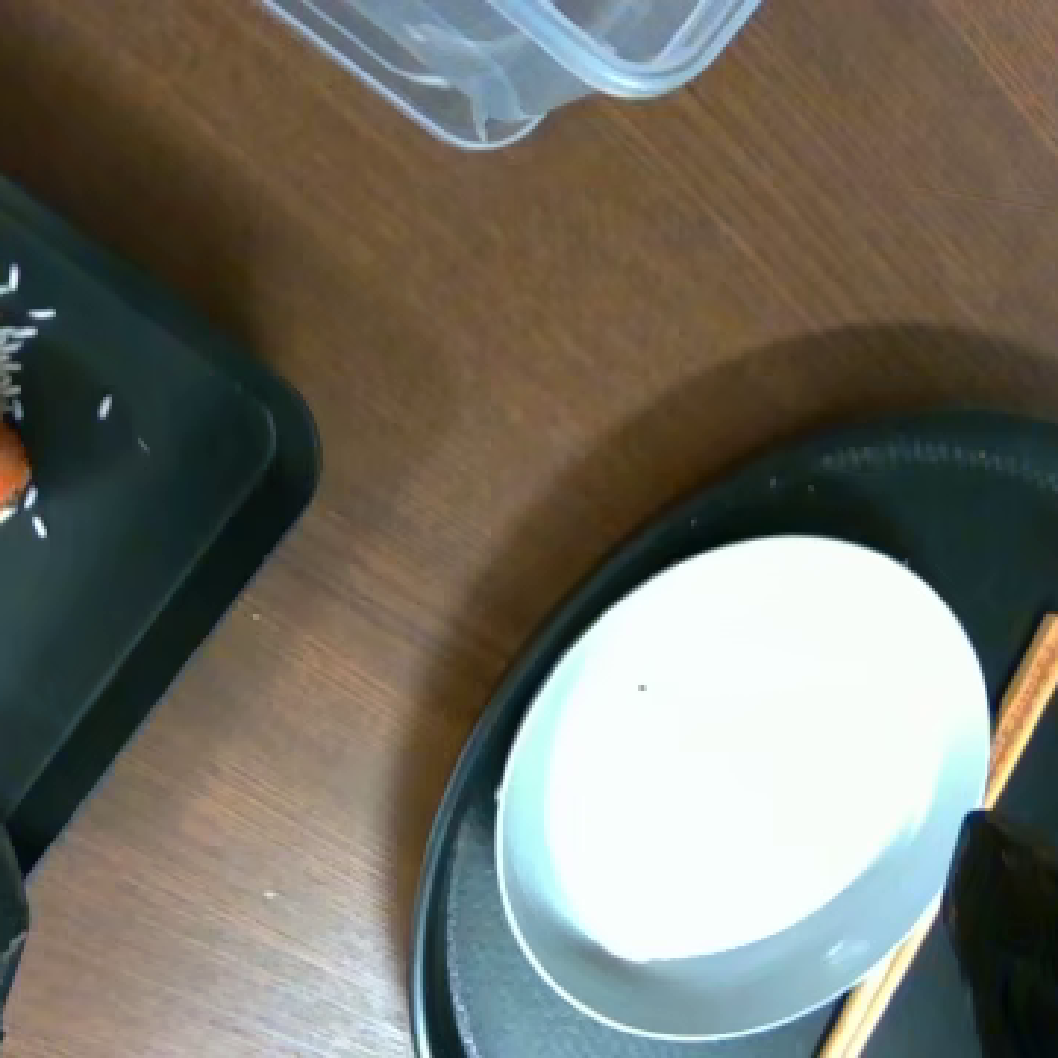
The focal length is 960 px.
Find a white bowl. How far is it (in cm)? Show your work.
Location: (747, 765)
Endpoints: (547, 982), (935, 593)
Size in the image = sqrt((935 - 547)^2 + (982 - 593)^2) = 549 px
Physical size ≈ 19.0 cm
Distance = focal length * physical size / size in the image = 960 * 19.0 / 549 = 33.2 cm
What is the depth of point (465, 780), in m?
0.31
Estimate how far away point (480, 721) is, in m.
0.30
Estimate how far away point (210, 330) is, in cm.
26.5
